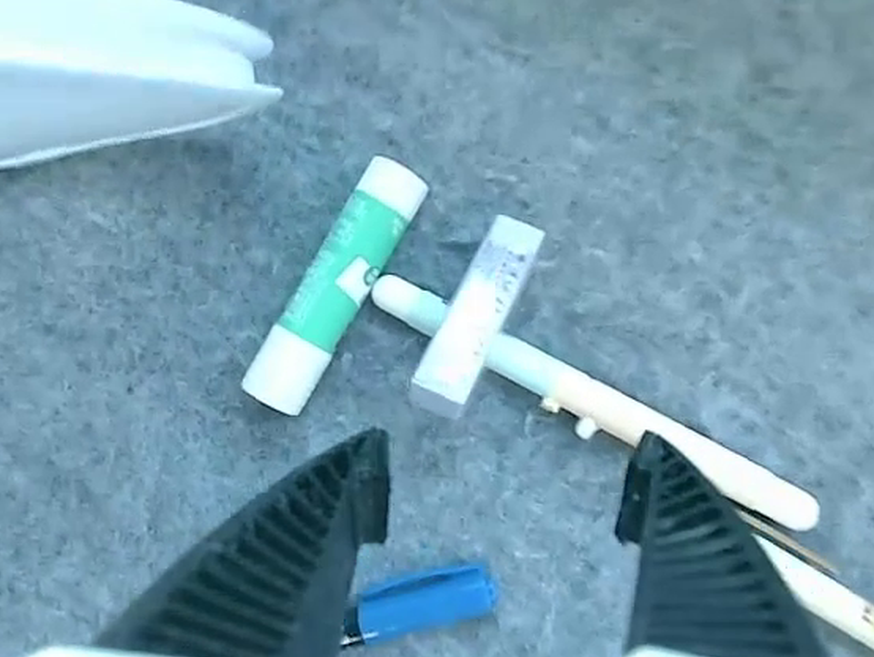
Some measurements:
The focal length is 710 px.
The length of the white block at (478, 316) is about 0.061 m.
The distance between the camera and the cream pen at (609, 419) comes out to 0.203 m.
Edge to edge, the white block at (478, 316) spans 0.015 m.
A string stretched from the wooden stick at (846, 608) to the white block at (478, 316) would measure 0.126 m.
